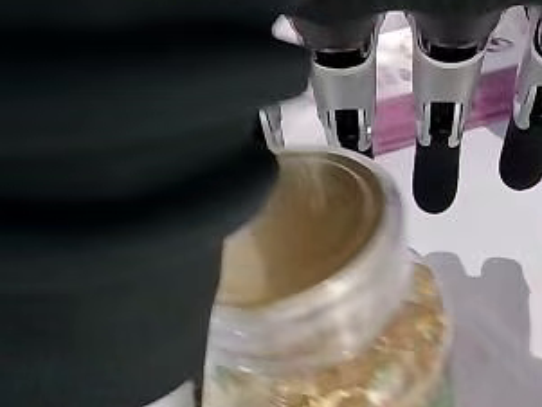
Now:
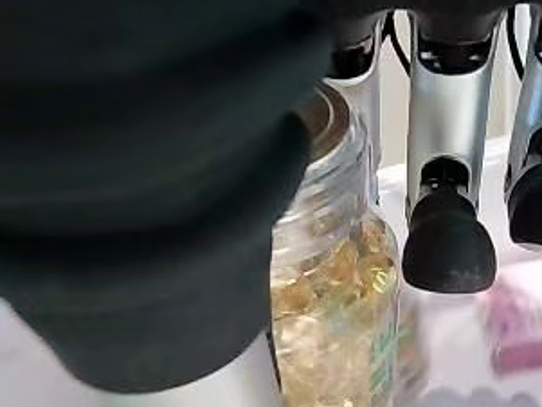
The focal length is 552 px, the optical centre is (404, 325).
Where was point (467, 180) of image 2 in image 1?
moved
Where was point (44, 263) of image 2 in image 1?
on the gripper
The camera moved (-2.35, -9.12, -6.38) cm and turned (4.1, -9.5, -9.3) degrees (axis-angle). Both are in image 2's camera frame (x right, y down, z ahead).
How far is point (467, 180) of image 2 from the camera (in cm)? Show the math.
Match in image 1: it moved, so can't triangulate
Depth ≈ 13.1 cm
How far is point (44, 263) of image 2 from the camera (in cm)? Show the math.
Match in image 1: it moves with the camera, so can't triangulate
Depth ≈ 4.7 cm
